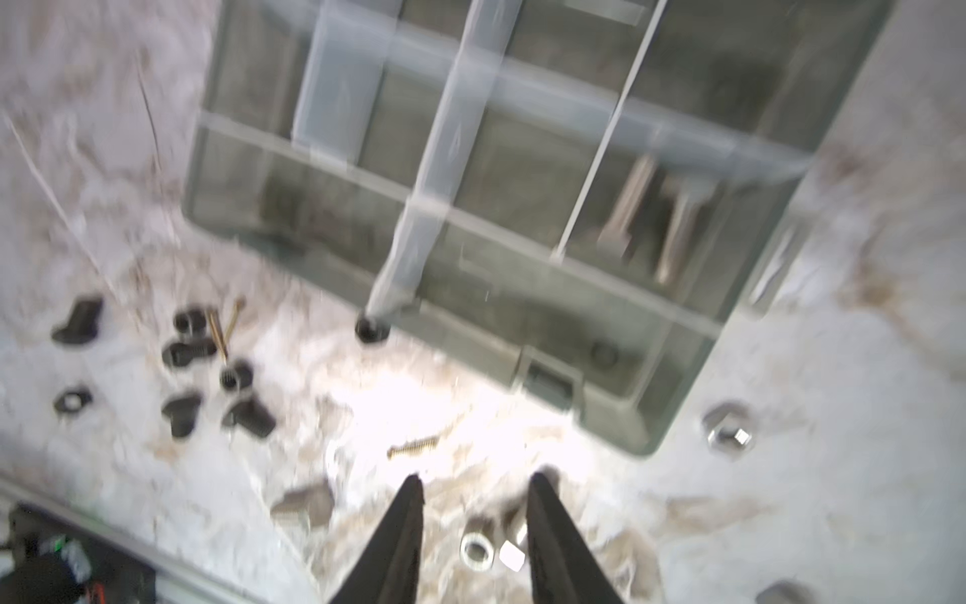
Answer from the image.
From the fingertips, the distance to the silver nut at [476, 549] comes to 18.1 centimeters.
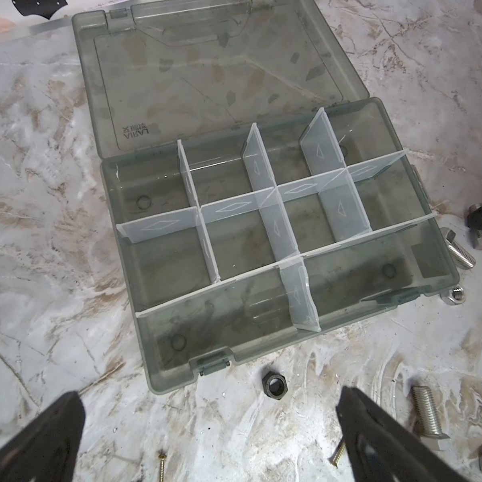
From the fingertips, the distance to the lid comes to 36.5 centimeters.
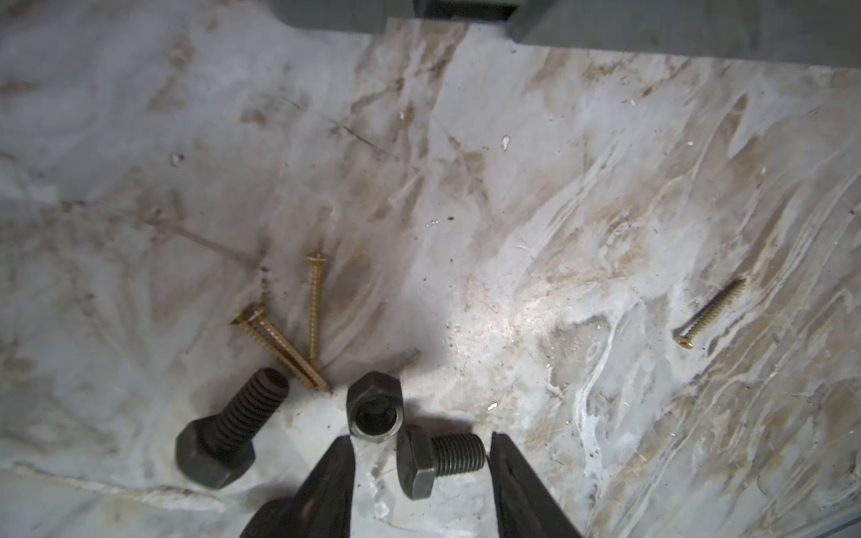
From the fingertips, the distance to the nut at [375, 402] comes to 2.6 centimeters.
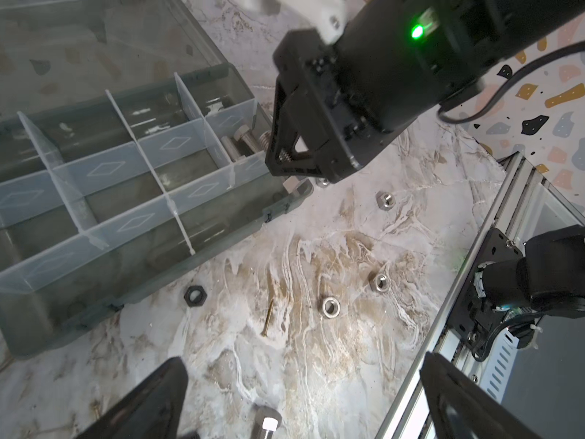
From the fingertips, the distance to the silver screw at [266, 423] comes to 19.8 centimeters.
